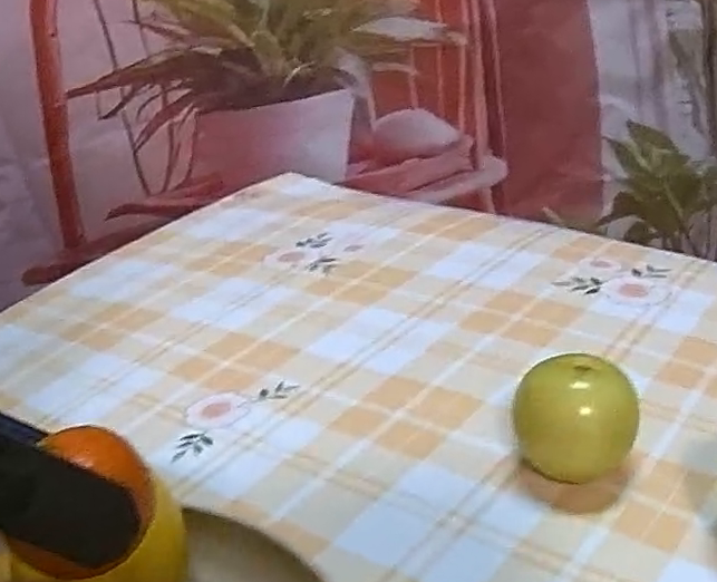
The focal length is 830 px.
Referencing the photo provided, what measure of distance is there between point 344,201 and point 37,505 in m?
0.507

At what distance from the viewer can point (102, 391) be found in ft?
1.321

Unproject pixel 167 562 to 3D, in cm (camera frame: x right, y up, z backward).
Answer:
(-5.5, -7.8, -22.7)

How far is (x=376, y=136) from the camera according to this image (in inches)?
30.19

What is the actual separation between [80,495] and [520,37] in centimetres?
72.1

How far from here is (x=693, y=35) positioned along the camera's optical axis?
0.818m

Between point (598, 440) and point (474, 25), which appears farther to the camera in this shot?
point (474, 25)

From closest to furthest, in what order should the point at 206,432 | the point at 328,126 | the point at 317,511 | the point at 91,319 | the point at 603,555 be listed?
the point at 603,555, the point at 317,511, the point at 206,432, the point at 91,319, the point at 328,126

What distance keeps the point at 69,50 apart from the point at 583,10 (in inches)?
18.92

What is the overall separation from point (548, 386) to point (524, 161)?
57.4cm

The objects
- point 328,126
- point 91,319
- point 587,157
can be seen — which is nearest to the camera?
point 91,319

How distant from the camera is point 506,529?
0.902 feet

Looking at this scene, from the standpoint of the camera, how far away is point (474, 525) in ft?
0.913

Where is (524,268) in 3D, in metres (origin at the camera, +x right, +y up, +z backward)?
(0.095, 0.016, -0.476)

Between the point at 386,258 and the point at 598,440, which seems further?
the point at 386,258

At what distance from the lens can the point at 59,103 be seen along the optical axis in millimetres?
672

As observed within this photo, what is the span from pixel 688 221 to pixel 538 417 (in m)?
0.697

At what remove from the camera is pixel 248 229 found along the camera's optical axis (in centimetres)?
59.5

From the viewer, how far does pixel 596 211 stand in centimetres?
86.8

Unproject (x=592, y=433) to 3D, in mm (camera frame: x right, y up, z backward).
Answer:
(80, -45, -274)

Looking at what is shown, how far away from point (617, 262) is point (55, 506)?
396 millimetres

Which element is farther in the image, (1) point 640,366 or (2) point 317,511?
(1) point 640,366

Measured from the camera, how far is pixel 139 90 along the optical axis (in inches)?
27.21
